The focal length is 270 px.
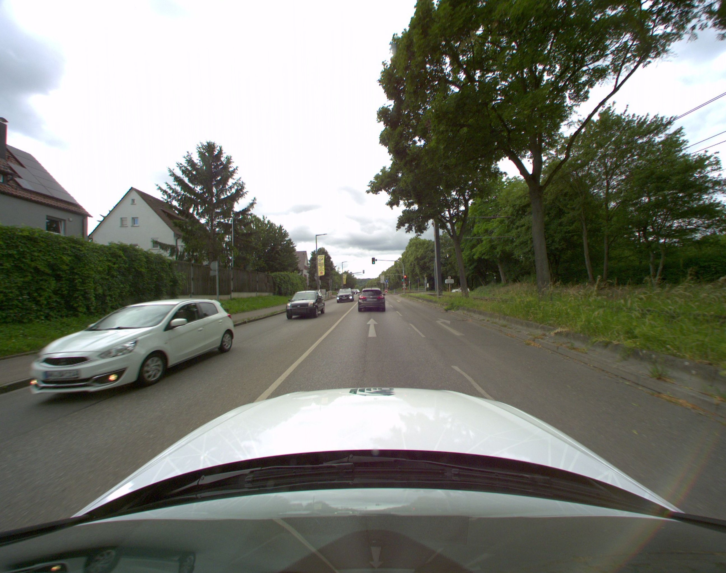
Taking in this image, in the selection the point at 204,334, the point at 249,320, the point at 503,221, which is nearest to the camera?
the point at 204,334

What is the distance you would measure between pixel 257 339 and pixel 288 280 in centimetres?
2716

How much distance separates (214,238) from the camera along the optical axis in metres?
24.5

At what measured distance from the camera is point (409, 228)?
751 inches

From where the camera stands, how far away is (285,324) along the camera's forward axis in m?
12.5

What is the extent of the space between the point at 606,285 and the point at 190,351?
27128mm

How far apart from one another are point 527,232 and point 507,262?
37.8 ft

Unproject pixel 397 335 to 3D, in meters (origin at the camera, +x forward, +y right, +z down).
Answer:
(8.42, 0.89, 1.55)

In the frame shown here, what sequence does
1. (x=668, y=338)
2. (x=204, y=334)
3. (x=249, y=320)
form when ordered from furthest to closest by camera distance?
(x=249, y=320), (x=204, y=334), (x=668, y=338)

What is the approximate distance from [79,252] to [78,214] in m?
16.0

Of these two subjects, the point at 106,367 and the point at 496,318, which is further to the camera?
the point at 496,318

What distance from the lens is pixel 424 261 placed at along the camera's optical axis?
69006 millimetres

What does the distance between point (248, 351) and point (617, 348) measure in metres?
8.01

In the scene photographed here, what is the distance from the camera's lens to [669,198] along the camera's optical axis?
15.8m

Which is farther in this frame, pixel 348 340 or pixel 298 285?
pixel 298 285

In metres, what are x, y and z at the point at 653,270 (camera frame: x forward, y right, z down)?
(17.68, 18.60, -0.95)

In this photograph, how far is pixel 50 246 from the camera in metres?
9.52

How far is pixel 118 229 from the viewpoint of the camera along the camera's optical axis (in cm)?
3154

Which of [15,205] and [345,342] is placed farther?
[15,205]

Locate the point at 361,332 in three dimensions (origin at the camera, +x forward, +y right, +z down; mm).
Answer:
(8993, -229, 1562)

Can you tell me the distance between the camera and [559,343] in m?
6.29

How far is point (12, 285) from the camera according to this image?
8285 millimetres

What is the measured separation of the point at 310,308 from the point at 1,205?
20.3 metres
